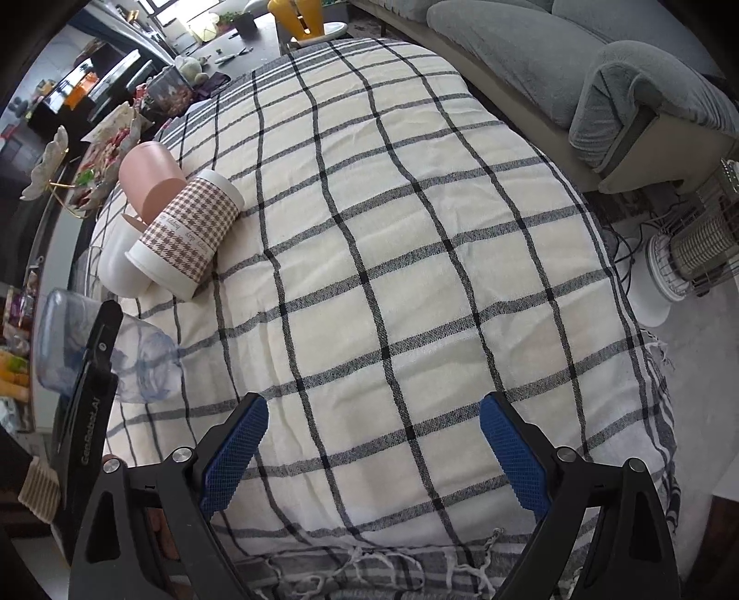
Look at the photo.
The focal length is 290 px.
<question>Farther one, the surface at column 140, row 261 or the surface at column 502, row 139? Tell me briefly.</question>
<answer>It's the surface at column 502, row 139.</answer>
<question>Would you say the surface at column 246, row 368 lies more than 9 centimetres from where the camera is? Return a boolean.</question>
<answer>True</answer>
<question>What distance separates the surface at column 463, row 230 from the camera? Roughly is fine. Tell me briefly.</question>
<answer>I'd say 18 centimetres.</answer>
